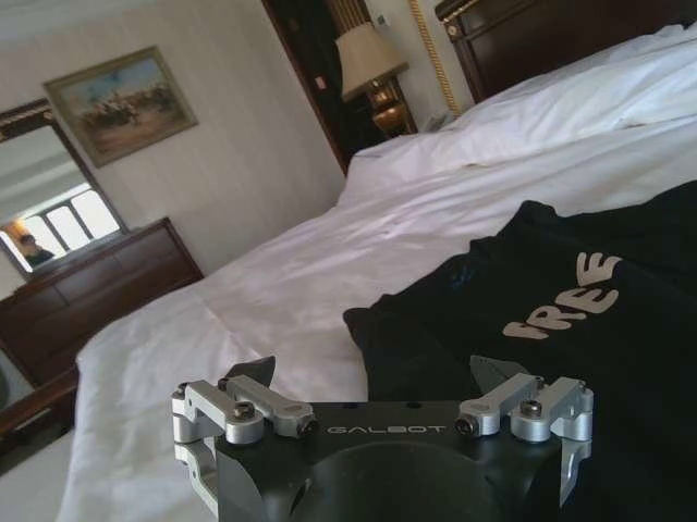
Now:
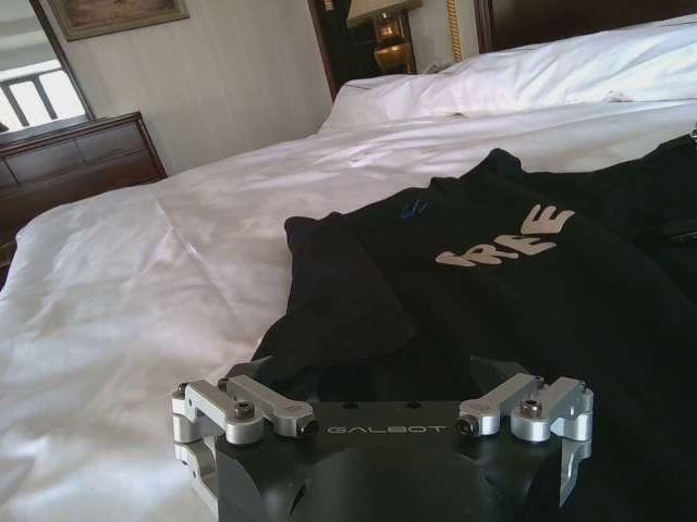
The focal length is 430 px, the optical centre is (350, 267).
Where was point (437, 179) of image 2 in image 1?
[476, 242]
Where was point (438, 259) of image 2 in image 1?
[505, 332]
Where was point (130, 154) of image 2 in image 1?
[164, 259]
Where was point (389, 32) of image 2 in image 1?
[383, 97]
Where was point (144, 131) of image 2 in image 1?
[174, 234]
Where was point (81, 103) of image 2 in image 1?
[114, 220]
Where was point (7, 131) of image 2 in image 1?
[53, 257]
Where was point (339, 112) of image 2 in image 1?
[354, 183]
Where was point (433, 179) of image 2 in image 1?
[473, 242]
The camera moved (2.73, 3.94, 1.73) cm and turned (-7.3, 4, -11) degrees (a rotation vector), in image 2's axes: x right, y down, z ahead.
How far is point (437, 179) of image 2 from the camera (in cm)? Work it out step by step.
Same point in image 1: (476, 242)
Lens distortion: small
With the camera's turn undone = (476, 242) rotated by (7.3, -4, 11) degrees = (453, 209)
Disparity in y = 209 - 179 = 30 px
Pixels from centre = 209 - 267 = -58 px
Depth = (focal length * move down - pixels from centre * move ahead) / disparity = (430 * 3.94 - (-58) * 1.73) / 30 = (1694.2 - (-100.34)) / 30 = 1794.54 / 30 = 59.8 cm
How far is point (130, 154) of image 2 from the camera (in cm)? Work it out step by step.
Same point in image 1: (164, 259)
Lens distortion: small
With the camera's turn undone = (164, 259) rotated by (7.3, -4, 11) degrees = (135, 163)
Disparity in y = 163 - 154 = 9 px, too small to triangulate
Depth: about 259.8 cm
